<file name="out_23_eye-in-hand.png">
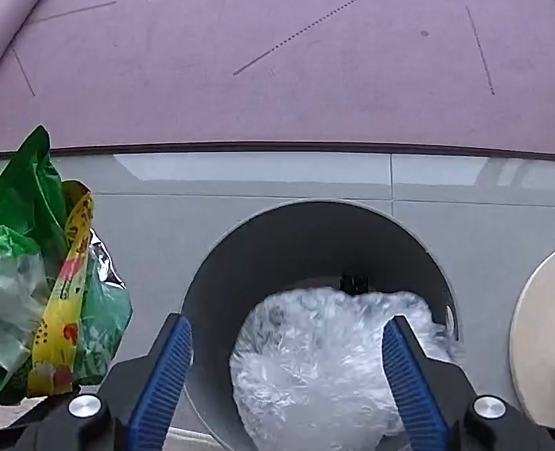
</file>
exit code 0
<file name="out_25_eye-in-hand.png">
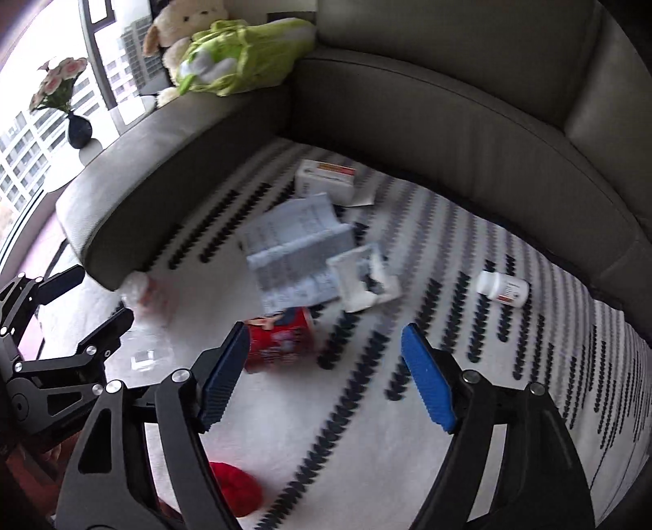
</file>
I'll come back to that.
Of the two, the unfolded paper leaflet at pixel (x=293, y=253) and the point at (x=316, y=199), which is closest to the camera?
The unfolded paper leaflet at pixel (x=293, y=253)

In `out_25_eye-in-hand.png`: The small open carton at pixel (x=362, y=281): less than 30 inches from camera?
Yes

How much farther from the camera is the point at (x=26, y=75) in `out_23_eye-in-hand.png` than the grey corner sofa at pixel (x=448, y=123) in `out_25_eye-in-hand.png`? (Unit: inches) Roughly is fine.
22 inches

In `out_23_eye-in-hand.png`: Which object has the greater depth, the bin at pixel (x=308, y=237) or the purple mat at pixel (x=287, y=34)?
The purple mat

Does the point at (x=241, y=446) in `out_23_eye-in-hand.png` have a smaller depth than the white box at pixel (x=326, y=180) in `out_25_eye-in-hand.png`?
Yes

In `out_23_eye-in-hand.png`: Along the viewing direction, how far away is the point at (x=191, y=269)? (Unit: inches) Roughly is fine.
Around 26 inches

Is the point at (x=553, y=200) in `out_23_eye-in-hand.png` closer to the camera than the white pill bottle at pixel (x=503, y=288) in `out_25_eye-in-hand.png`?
No

